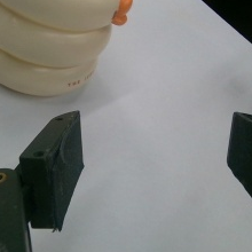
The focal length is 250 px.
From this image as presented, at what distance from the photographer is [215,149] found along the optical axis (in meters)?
0.262

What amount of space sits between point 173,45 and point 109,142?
0.690 ft

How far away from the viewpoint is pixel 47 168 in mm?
72

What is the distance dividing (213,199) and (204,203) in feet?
0.042

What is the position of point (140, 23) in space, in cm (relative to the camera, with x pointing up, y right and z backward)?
(14.3, 2.0, -34.6)

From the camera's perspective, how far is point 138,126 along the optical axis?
0.231m

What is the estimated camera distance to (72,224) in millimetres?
158

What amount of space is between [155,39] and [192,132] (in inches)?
5.87

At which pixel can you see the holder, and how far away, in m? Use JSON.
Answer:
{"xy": [39, 37], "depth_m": 0.152}

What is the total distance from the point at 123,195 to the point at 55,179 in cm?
11.6

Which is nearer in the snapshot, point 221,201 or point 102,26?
point 102,26

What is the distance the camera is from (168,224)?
0.187m

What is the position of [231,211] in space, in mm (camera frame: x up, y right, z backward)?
(-77, 96, -222)

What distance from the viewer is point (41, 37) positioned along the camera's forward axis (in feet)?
0.500

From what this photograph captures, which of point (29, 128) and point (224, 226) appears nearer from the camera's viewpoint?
point (29, 128)

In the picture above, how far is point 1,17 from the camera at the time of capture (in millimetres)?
145

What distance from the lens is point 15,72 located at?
0.173 m

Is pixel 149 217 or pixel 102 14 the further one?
pixel 149 217
